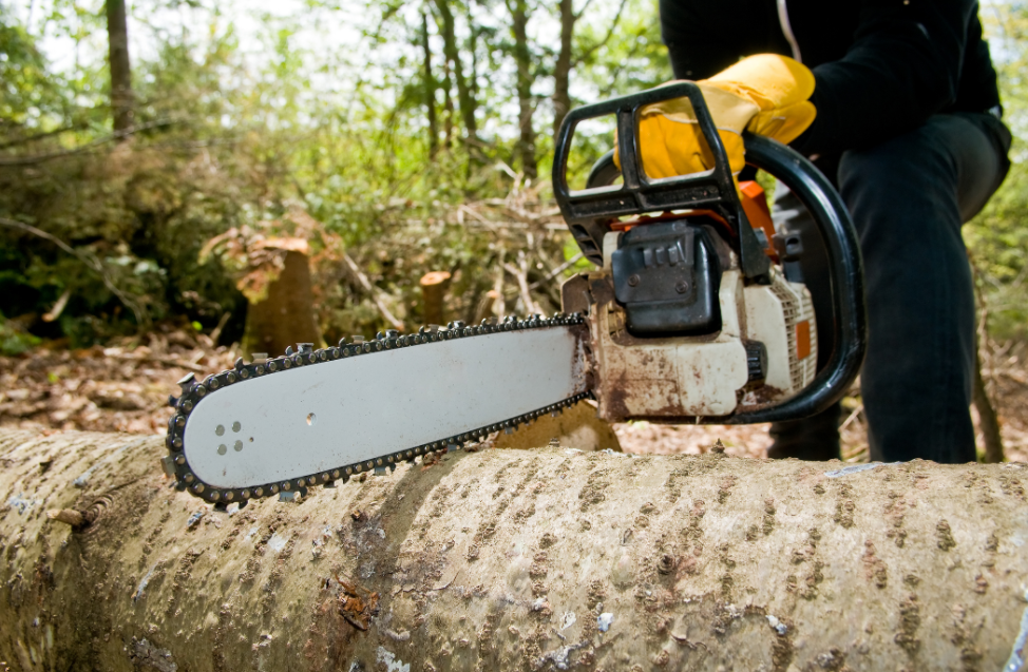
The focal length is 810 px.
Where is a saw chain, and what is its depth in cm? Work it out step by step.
Pixel: (326, 357)
Edges: (162, 461), (583, 322)
Size in pixels = √((583 - 162)² + (461 - 322)²) = 443 px
Physical size ≈ 33.0 cm
Depth = focal length × physical size / size in pixels = 810 × 33.0 / 443 = 60.3 cm
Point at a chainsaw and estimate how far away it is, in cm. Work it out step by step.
Pixel: (606, 341)
Edges: (163, 462), (854, 235)
Size in pixels = √((854 - 163)² + (462 - 235)²) = 727 px
Physical size ≈ 64.3 cm
Depth = focal length × physical size / size in pixels = 810 × 64.3 / 727 = 71.6 cm
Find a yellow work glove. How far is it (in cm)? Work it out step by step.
Pixel: (730, 111)
Edges: (616, 164), (813, 77)
Size in pixels = √((813 - 616)² + (164 - 77)²) = 215 px
Physical size ≈ 19.6 cm
Depth = focal length × physical size / size in pixels = 810 × 19.6 / 215 = 73.8 cm
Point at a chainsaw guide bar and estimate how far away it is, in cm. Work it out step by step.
Pixel: (367, 405)
Edges: (165, 459), (586, 354)
Size in pixels = √((586 - 165)² + (459 - 354)²) = 434 px
Physical size ≈ 33.7 cm
Depth = focal length × physical size / size in pixels = 810 × 33.7 / 434 = 62.9 cm
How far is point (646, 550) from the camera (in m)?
0.494
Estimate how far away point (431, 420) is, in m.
0.664
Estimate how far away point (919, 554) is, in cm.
43.7
